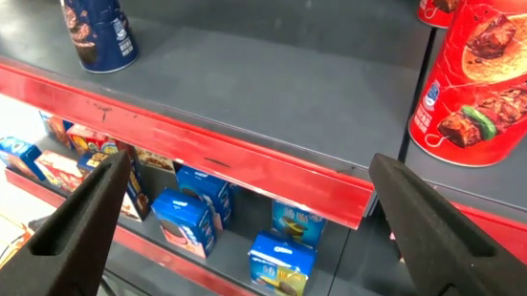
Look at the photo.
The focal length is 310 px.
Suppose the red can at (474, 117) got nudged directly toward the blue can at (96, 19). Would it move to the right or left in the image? left
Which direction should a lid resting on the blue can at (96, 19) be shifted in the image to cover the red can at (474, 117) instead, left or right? right
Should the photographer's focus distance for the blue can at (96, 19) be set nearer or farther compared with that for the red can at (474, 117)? farther
